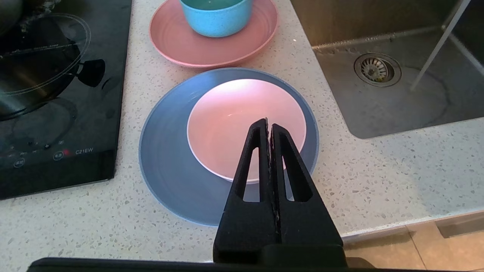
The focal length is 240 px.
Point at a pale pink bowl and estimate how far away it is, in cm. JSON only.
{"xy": [244, 100], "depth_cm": 28.3}
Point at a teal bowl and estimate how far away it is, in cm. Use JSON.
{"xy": [217, 18], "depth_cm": 33.6}
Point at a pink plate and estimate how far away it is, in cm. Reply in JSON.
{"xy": [194, 50], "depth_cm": 36.8}
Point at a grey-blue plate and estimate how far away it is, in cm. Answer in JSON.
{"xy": [190, 191], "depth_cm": 25.8}
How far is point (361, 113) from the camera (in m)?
0.560
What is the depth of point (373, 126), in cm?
54.2
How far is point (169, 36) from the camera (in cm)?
37.7
